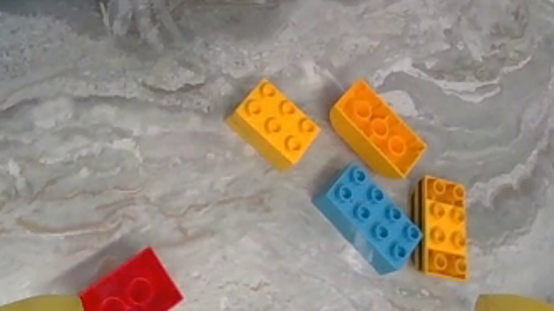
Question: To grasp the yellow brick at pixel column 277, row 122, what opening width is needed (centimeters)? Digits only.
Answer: 4.9

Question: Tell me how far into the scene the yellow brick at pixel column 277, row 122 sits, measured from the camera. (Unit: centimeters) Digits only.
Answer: 39.2

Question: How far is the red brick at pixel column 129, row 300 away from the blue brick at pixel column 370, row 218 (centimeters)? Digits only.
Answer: 15.3

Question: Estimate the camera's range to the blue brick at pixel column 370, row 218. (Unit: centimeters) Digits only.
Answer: 39.5

